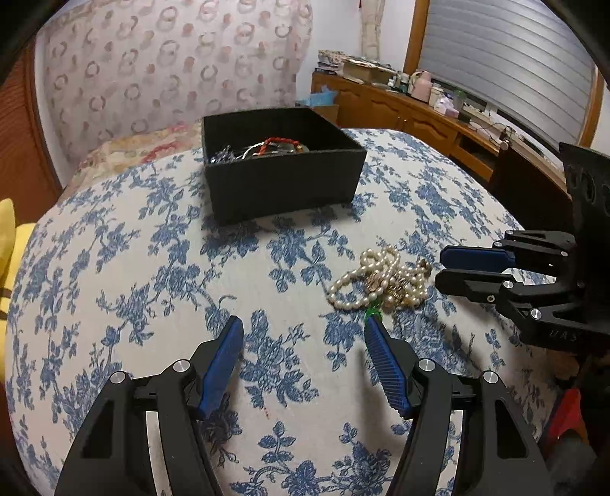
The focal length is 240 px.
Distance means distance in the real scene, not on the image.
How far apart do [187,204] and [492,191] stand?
88.1 cm

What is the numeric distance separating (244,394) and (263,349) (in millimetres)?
29

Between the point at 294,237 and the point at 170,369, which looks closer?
the point at 170,369

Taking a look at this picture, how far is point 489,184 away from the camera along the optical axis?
60.9 cm

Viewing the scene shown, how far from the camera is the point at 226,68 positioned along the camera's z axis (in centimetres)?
136.9

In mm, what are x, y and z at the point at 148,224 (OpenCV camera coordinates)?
(-141, -31, 176)

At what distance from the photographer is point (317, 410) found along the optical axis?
10.7 centimetres

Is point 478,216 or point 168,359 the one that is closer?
point 168,359

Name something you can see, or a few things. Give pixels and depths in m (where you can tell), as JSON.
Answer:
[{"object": "cluttered wooden sideboard", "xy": [420, 111], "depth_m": 1.084}, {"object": "black open box", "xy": [282, 164], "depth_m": 0.158}, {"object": "red cord", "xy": [273, 144]}, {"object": "blue-flowered bedspread", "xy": [153, 289], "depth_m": 0.139}, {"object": "patterned pillow", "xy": [171, 64]}]

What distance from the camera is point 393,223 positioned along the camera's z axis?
208mm

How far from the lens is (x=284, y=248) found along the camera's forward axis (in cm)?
17.4

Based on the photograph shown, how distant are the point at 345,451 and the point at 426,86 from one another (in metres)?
1.84

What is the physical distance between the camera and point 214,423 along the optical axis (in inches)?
3.75

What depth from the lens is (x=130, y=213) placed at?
0.18 m

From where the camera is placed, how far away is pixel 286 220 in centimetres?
19.3

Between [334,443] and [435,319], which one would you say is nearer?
[334,443]

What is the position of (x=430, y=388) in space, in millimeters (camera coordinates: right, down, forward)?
(42, 43, 62)

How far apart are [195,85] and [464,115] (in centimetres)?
203.4
